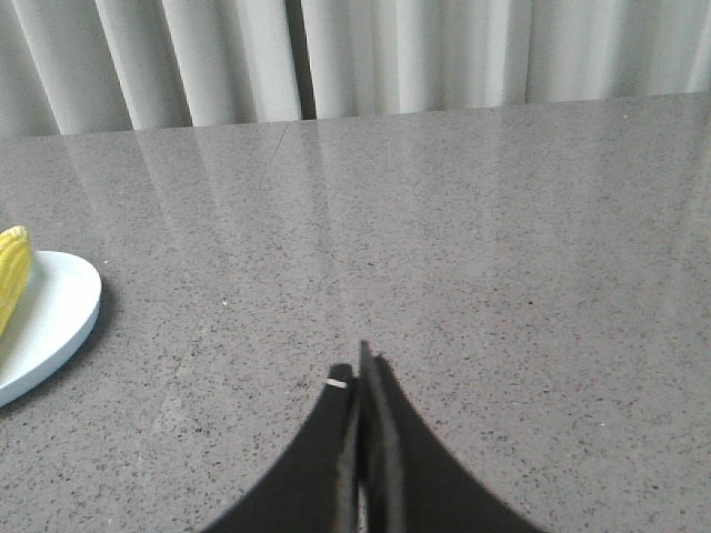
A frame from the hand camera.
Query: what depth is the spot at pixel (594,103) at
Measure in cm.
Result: 71.3
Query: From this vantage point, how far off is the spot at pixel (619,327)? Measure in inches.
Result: 14.0
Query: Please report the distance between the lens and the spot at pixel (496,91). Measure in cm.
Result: 72.6
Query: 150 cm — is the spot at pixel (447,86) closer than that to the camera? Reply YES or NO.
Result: YES
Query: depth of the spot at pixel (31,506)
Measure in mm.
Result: 283
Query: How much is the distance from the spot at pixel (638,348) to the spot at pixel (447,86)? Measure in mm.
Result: 500
